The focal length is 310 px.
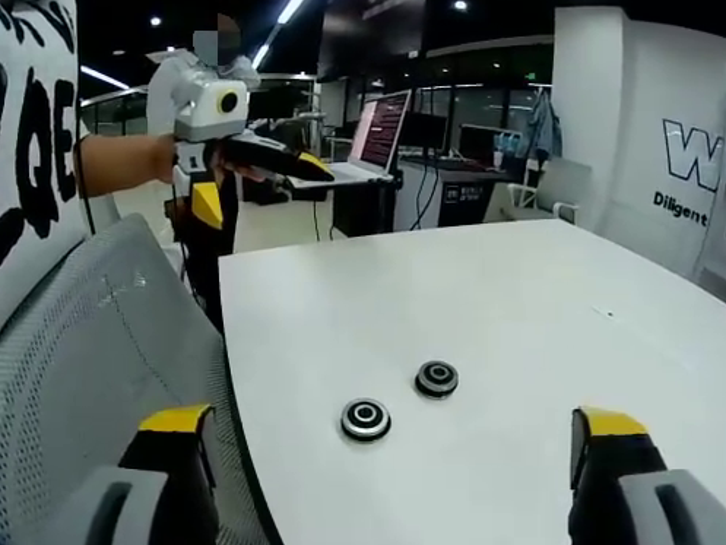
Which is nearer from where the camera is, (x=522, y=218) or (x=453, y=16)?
(x=522, y=218)

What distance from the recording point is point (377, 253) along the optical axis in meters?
0.62

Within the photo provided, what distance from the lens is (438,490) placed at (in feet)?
0.65

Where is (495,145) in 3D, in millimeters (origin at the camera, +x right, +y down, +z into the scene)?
(1208, -1174, 2493)

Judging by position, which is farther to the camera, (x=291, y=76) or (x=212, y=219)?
(x=291, y=76)

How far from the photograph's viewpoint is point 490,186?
2.25m

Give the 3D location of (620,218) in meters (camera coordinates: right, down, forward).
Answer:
(1.052, -0.221, 0.938)

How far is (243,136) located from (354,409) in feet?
1.00

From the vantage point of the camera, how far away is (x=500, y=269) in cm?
58.0

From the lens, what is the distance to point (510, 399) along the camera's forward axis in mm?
283

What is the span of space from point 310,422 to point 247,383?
8.4 cm

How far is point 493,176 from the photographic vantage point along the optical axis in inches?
85.42

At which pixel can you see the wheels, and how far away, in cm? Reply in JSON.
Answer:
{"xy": [365, 418], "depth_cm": 24.7}

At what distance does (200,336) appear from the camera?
31.4 centimetres

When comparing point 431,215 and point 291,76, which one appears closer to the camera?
point 431,215

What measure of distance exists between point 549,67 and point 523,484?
379.6 cm

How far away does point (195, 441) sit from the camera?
7.6cm

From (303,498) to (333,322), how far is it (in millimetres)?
244

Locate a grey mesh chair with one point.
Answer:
(63, 347)
